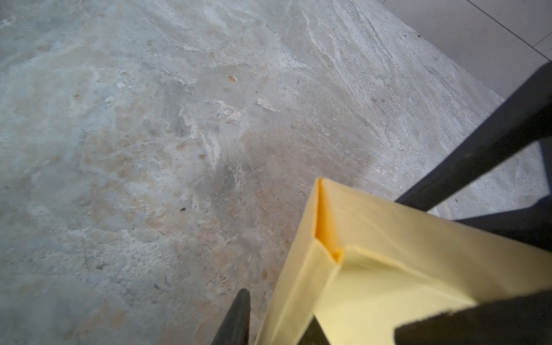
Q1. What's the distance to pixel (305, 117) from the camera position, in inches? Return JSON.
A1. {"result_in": 8.1}

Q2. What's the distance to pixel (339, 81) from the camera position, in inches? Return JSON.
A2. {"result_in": 9.6}

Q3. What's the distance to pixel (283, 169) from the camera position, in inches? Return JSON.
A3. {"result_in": 6.8}

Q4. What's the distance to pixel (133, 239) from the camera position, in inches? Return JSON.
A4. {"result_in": 4.7}

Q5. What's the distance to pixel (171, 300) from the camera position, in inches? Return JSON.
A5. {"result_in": 4.4}

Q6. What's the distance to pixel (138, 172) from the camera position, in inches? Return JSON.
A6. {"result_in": 5.4}

